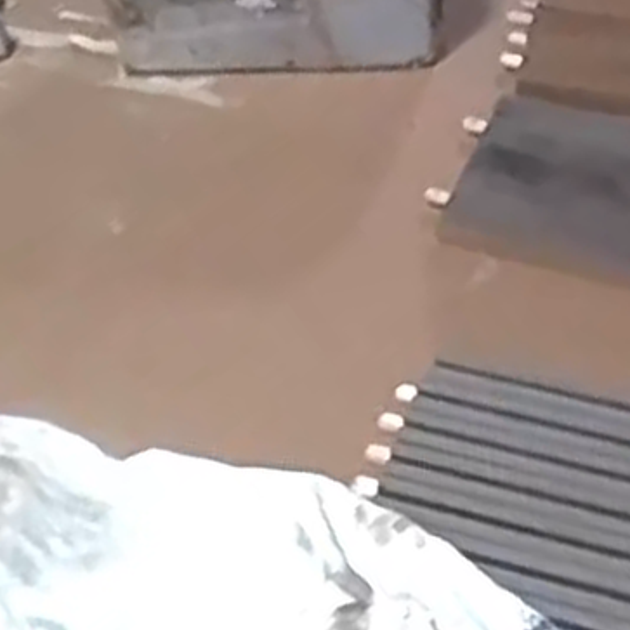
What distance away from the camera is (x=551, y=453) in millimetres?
477

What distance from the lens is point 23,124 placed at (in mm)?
811

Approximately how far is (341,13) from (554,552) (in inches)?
17.12

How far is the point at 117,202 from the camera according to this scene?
756 millimetres

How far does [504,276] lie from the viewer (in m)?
0.69

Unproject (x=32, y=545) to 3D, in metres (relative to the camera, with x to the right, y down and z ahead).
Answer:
(-0.105, 0.086, 0.506)

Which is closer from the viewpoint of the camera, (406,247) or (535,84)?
(406,247)

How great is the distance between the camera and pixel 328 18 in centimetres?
79.1

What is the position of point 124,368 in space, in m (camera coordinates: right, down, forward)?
(-0.091, 0.025, 0.640)

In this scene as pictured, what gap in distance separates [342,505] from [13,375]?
253 mm

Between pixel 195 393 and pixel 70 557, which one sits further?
pixel 195 393

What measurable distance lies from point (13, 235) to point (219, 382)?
178 millimetres

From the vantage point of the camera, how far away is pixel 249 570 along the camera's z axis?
1.470ft

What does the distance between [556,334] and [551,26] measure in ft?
0.69

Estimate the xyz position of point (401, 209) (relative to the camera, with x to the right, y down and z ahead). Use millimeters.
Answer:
(49, -59, 728)

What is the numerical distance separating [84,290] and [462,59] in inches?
11.10

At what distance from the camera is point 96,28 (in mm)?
875

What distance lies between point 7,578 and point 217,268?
0.818 feet

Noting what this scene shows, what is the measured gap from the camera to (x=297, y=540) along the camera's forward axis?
1.469 ft

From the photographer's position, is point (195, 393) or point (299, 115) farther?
point (299, 115)

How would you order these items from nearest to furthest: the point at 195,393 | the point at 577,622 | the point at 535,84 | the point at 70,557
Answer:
1. the point at 577,622
2. the point at 70,557
3. the point at 195,393
4. the point at 535,84

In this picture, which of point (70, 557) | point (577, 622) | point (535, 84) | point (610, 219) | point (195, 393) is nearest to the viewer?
point (577, 622)

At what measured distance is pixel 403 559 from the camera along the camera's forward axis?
16.84 inches
